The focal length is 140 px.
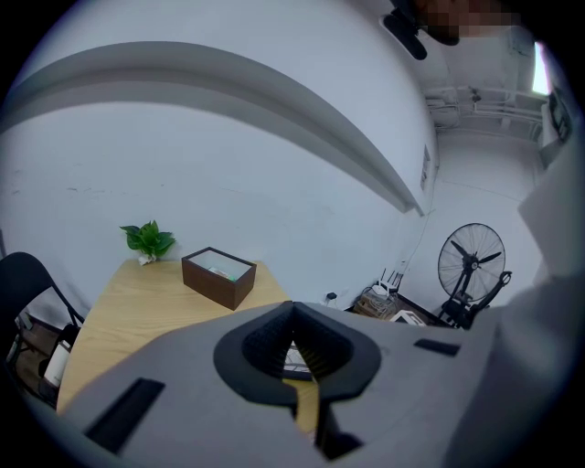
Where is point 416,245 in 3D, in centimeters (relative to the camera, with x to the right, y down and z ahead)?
(207.6, 19.4, 185.2)

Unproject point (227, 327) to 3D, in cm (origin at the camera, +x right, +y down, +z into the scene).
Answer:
(-3.7, 5.3, 6.5)

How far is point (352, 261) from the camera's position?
1.147 metres

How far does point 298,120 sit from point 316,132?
11.8cm

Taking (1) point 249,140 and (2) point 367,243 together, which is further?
(2) point 367,243

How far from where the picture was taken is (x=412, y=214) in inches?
63.72

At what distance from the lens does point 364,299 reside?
139.2 centimetres

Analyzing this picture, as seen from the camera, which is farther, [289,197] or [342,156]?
[342,156]

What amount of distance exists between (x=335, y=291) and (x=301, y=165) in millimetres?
1055

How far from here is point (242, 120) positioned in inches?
17.56

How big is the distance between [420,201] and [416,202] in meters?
0.163

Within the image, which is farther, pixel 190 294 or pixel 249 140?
pixel 249 140

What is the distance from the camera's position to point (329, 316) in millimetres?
81

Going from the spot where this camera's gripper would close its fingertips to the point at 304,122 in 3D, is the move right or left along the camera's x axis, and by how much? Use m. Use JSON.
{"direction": "right", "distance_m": 0.054}

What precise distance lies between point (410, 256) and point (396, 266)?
1.115 ft

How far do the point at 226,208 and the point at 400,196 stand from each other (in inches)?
68.20

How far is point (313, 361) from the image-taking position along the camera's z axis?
0.252ft

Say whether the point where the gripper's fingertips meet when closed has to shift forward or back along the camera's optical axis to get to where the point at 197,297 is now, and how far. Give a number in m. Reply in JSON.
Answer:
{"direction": "forward", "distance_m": 0.244}

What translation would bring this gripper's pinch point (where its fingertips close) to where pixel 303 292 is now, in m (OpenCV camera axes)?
(0.076, 0.364, 0.833)

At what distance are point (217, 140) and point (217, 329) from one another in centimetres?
60.5

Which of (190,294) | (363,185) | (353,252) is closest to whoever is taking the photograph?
(190,294)

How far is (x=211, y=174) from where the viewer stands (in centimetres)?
46.4

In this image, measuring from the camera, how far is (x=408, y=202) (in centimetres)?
144.1

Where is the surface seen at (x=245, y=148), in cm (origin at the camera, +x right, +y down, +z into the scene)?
(-19.0, -34.7, 49.3)

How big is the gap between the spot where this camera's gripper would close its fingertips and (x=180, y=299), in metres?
0.424

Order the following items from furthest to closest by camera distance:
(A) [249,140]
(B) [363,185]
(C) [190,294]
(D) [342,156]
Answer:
(B) [363,185], (D) [342,156], (A) [249,140], (C) [190,294]

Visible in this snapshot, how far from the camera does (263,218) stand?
63.0 cm
